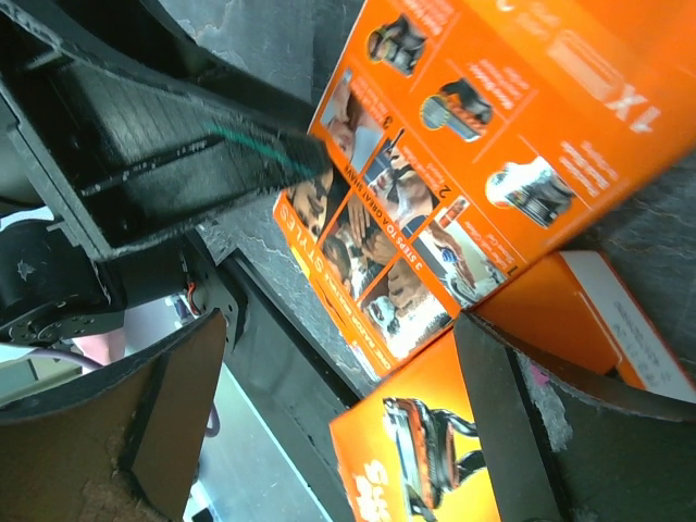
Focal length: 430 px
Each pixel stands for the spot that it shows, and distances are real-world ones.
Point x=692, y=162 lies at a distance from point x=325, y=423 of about 25 centimeters.
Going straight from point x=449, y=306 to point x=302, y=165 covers 7 centimeters.
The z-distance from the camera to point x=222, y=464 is 51 centimeters.
